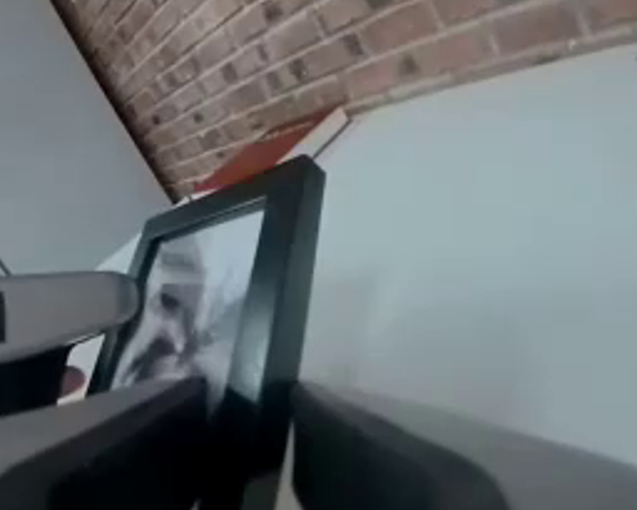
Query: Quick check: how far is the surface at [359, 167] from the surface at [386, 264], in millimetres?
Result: 192 millimetres
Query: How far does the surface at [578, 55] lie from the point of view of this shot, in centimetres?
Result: 39.4 centimetres
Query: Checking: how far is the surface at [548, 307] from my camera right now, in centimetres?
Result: 17.7 centimetres
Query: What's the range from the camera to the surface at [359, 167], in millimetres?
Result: 422 millimetres
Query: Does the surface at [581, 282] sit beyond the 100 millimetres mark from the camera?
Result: yes
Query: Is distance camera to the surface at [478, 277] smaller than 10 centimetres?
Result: no
